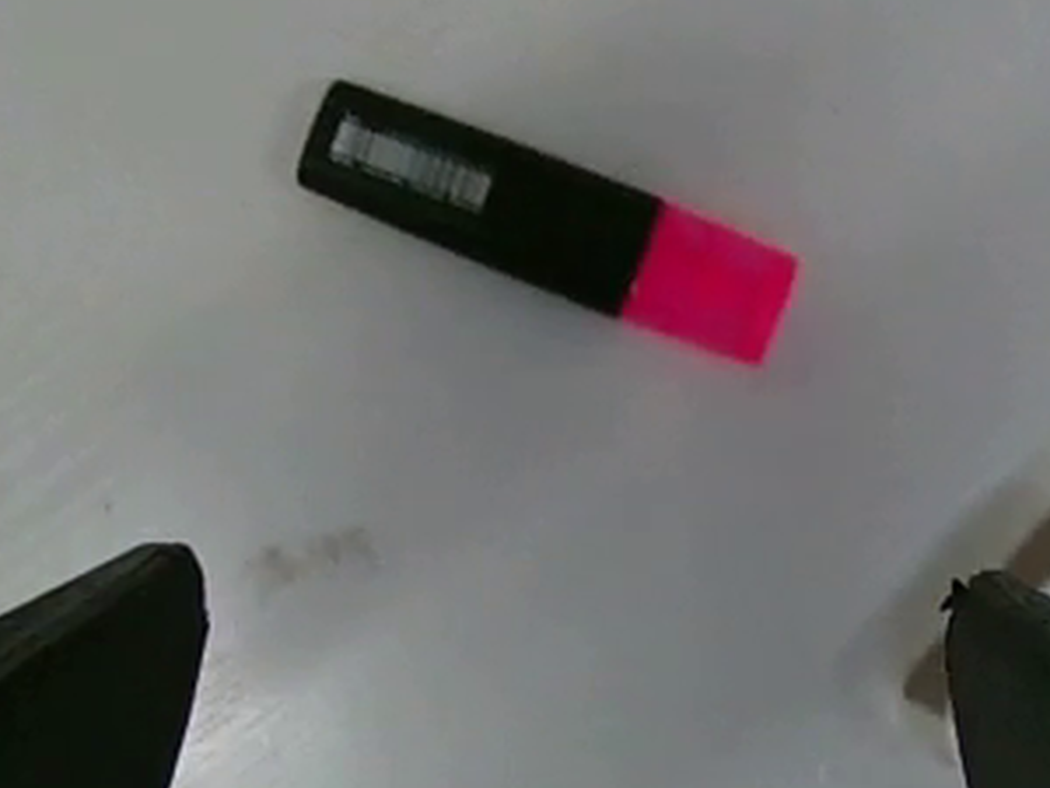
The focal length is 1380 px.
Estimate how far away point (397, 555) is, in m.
0.291
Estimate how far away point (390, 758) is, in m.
0.290
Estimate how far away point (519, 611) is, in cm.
29.5
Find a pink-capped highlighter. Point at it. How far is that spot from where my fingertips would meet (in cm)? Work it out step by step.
Where the fingertips would meet: at (566, 587), depth ≈ 14.9 cm
Pink-capped highlighter: at (628, 253), depth ≈ 28.3 cm
Ahead = object depth - fingertip depth = 28.3 - 14.9 = 13.4 cm
Right of the fingertips ≈ 0.7 cm
Down from the fingertips ≈ -5.3 cm
Distance = √(ahead² + right² + down²) = √(13.4² + 0.7² + (-5.3)²) = 14.4 cm
